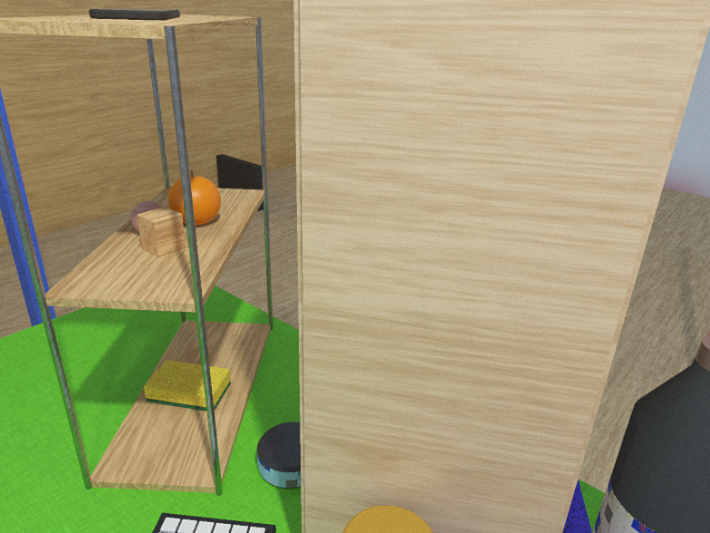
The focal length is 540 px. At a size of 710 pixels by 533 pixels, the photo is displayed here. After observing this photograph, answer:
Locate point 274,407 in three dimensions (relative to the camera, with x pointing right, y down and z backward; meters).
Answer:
(-0.117, 0.205, -0.786)

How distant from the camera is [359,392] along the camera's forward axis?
437mm

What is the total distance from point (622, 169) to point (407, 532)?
0.325 metres

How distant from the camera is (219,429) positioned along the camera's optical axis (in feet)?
2.393

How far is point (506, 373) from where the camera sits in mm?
401

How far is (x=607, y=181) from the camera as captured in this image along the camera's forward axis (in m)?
0.330

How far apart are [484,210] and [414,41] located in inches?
4.49

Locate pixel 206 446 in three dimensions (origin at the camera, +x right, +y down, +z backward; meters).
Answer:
(-0.194, 0.234, -0.700)

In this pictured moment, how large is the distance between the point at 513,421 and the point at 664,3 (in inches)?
11.57

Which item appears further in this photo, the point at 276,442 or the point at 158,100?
the point at 158,100

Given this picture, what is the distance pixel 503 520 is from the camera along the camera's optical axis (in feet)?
1.523

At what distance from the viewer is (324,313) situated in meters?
0.411

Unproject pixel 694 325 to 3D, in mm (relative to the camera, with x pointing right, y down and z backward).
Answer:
(1546, 270, -2459)

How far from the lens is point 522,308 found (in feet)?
1.236

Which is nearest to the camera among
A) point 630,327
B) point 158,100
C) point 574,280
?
point 574,280

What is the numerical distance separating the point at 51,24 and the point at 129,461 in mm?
502

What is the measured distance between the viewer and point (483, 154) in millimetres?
338

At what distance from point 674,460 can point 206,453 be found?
0.524 meters

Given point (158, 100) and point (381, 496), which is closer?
point (381, 496)

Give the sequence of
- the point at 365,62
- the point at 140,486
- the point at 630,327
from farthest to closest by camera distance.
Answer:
the point at 630,327, the point at 140,486, the point at 365,62

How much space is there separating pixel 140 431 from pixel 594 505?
0.582 metres

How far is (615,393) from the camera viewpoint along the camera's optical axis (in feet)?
6.563
